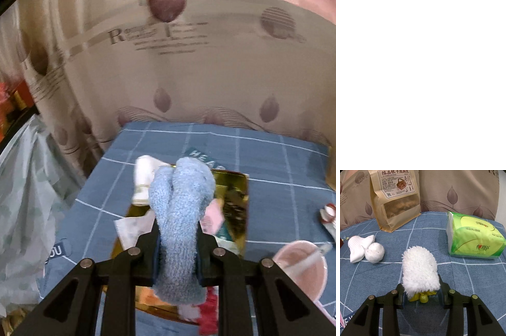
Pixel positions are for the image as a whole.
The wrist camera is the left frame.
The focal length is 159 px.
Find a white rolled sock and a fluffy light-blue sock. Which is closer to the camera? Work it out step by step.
White rolled sock: pixel (144, 178), depth ≈ 24.0 cm
Fluffy light-blue sock: pixel (181, 207), depth ≈ 9.1 cm
Depths: 9.1 < 24.0
Closer to the camera: fluffy light-blue sock
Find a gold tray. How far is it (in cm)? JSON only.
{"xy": [233, 204], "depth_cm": 22.2}
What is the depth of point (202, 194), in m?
0.101
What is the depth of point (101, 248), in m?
0.248
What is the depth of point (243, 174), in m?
0.246
